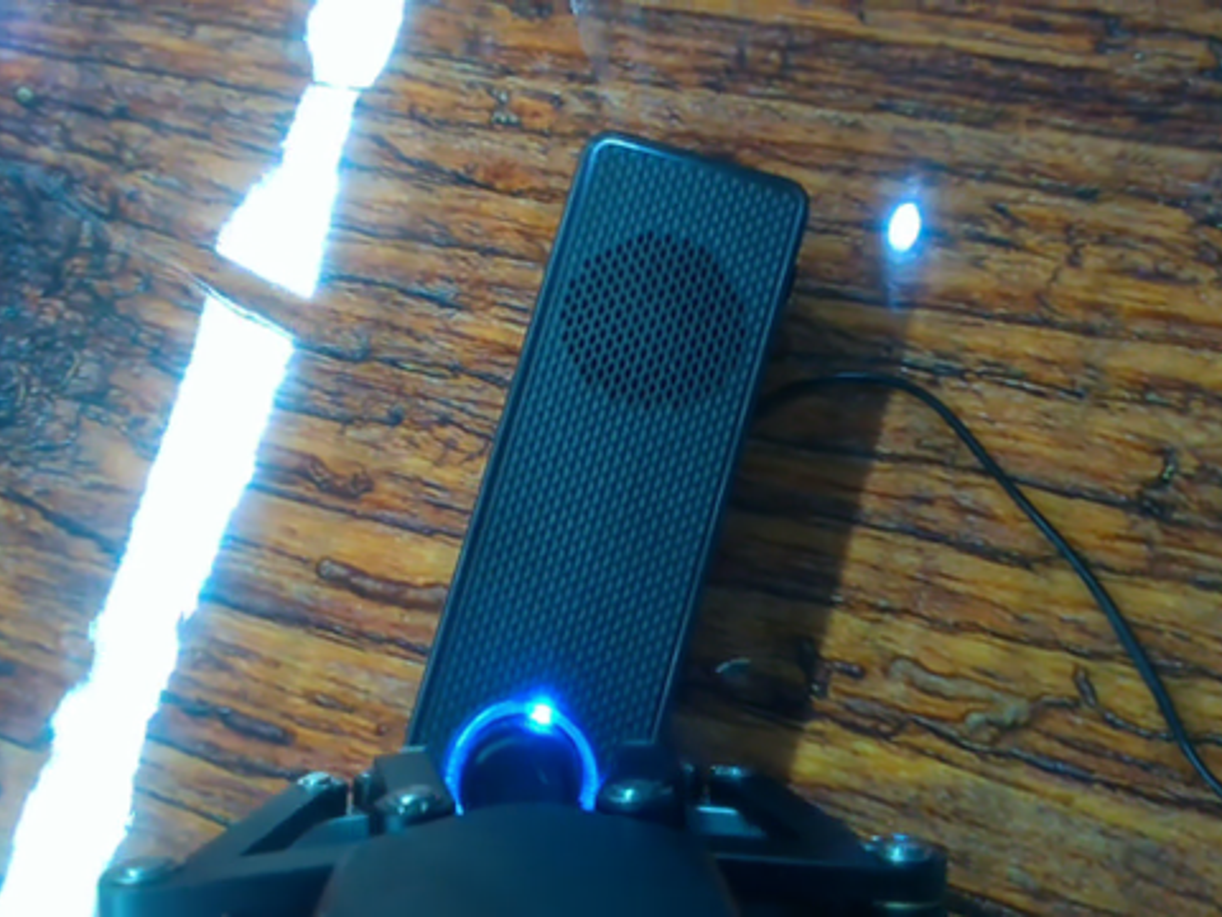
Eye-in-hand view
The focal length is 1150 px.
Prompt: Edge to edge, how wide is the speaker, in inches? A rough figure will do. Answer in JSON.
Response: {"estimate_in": 2}

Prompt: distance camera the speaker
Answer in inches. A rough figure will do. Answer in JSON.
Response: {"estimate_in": 11}

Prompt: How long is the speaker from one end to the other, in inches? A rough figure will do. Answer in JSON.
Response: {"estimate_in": 6}

